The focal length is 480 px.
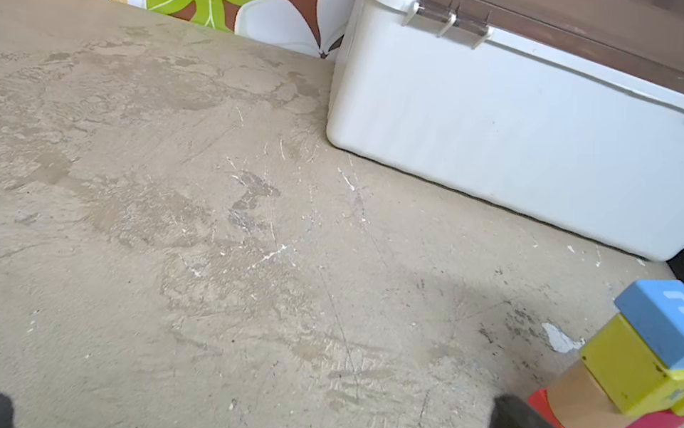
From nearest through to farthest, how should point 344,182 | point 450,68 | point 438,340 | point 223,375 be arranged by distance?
1. point 223,375
2. point 438,340
3. point 450,68
4. point 344,182

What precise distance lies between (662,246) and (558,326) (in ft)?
0.502

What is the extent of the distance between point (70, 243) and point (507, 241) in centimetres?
32.8

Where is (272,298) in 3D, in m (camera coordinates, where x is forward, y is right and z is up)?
(0.285, -0.043, -0.045)

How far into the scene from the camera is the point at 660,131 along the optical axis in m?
0.390

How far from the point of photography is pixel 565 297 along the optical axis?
0.397 meters

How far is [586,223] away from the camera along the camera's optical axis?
448 millimetres

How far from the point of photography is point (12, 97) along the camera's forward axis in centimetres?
30.9

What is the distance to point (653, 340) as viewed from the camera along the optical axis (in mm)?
230

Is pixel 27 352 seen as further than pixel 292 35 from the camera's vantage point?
No

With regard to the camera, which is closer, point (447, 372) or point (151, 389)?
point (151, 389)

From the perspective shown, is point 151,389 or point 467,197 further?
point 467,197

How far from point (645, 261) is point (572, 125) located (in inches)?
6.28

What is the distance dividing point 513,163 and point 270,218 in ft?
0.673

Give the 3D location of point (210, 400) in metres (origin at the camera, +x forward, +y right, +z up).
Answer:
(0.229, -0.064, -0.081)

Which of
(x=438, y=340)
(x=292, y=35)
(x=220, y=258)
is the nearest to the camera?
(x=220, y=258)

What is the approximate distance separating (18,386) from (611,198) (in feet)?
1.403

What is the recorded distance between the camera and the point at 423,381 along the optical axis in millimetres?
290

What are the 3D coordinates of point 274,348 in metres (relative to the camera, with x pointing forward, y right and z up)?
(0.263, -0.038, -0.066)

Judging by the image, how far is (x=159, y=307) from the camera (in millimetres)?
249

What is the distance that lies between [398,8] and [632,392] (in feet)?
0.780

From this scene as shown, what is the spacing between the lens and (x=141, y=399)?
0.215 metres

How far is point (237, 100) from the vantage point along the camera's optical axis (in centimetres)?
42.2
